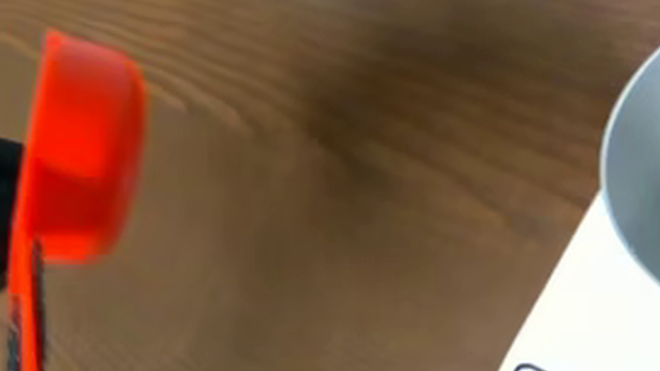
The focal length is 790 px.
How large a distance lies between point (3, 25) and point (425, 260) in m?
0.468

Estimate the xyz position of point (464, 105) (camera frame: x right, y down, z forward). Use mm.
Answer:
(63, -39, 411)

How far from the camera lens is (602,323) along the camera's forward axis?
31.6 cm

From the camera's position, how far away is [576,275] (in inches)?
12.92

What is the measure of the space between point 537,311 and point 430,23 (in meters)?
0.178

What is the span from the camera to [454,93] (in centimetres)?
41.7

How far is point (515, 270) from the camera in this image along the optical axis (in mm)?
364

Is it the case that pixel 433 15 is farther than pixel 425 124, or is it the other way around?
pixel 433 15

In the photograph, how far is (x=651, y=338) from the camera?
0.307 m

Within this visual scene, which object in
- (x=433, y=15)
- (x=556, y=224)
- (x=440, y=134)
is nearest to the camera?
(x=556, y=224)

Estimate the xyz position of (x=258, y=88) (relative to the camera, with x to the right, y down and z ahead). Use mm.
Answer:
(-45, -59, 483)

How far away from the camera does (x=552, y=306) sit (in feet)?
1.075

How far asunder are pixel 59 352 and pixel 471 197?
26.3 cm

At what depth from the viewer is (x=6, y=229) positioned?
20.6cm

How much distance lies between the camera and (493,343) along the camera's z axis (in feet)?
1.163

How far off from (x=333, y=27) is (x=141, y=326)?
0.678 ft

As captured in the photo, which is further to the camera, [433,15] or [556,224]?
[433,15]

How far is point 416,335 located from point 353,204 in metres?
0.078

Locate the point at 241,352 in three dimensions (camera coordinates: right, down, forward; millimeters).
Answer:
(-46, 87, 409)

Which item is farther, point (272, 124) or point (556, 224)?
point (272, 124)

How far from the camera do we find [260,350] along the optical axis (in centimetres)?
40.4

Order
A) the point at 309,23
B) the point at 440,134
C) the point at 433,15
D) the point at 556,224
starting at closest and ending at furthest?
the point at 556,224, the point at 440,134, the point at 433,15, the point at 309,23

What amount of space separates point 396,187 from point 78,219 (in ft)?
0.786
